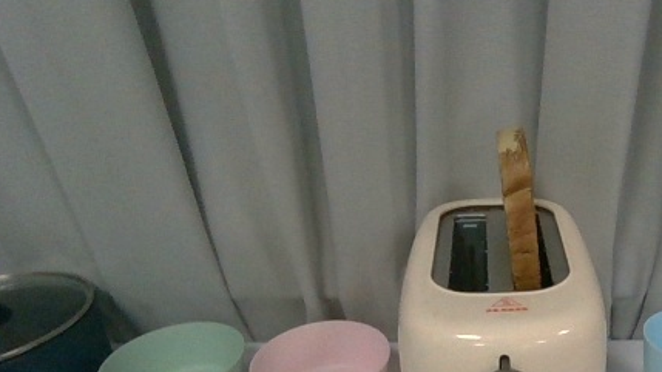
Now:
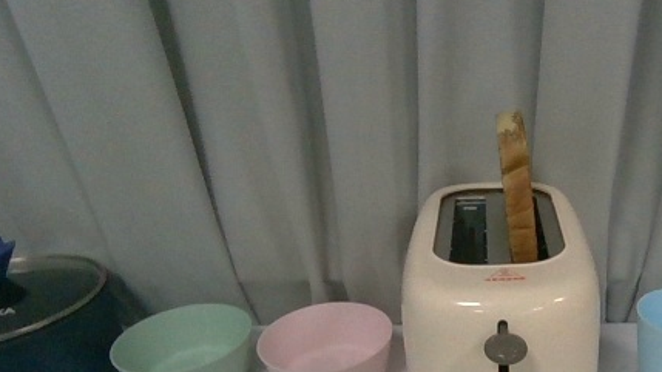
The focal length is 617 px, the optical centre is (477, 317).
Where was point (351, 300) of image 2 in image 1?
[347, 318]
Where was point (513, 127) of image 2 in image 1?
[514, 146]
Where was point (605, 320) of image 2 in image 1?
[610, 340]
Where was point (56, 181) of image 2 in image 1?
[40, 196]
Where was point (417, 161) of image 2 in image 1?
[415, 176]
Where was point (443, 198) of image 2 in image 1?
[442, 216]
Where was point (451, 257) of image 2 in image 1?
[450, 282]
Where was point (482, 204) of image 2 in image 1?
[482, 221]
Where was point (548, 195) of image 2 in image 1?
[551, 212]
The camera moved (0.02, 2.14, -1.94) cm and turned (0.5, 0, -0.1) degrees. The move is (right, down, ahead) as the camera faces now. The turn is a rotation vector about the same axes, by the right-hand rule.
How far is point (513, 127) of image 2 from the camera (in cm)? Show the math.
Match in image 1: (514, 146)
Lens distortion: small
Corrected for the turn = (514, 146) rotated by (-0.5, 0, 0.1) degrees = (514, 152)
Shift in y = 152 − 127 = 25 px
Pixels from centre = 152 − 317 = -165 px
Depth = (focal length × move down − pixels from centre × move ahead) ÷ shift = (617 × 2.14 − (-165) × (-1.94)) ÷ 25 = (1320.38 − 320.1) ÷ 25 = 1000.28 ÷ 25 = 40.0 cm
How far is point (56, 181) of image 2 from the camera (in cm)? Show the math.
Match in image 1: (40, 196)
Lens distortion: small
Corrected for the turn = (40, 196) rotated by (-0.5, 0, 0.1) degrees = (41, 201)
Shift in y = 201 − 181 = 20 px
Pixels from centre = 201 − 317 = -116 px
Depth = (focal length × move down − pixels from centre × move ahead) ÷ shift = (617 × 2.14 − (-116) × (-1.94)) ÷ 20 = (1320.38 − 225.04) ÷ 20 = 1095.34 ÷ 20 = 54.8 cm
